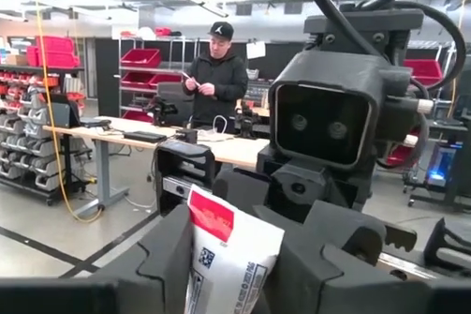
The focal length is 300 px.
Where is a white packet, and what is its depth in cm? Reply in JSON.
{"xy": [237, 241], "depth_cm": 8.1}
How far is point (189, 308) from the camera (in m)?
0.10
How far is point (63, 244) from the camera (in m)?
2.24
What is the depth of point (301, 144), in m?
0.16
